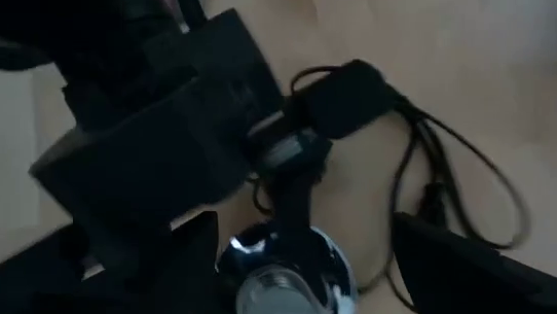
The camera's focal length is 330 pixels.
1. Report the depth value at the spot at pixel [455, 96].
25.5 centimetres.
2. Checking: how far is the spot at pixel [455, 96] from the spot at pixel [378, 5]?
9.6 centimetres.
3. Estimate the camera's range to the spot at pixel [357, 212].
24.1 centimetres.
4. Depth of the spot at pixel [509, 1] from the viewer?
26.9 centimetres.
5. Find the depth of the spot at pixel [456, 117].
25.1 centimetres.
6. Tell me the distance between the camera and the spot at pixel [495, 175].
23.9 centimetres.
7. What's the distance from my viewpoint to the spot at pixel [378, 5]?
27.7 centimetres.
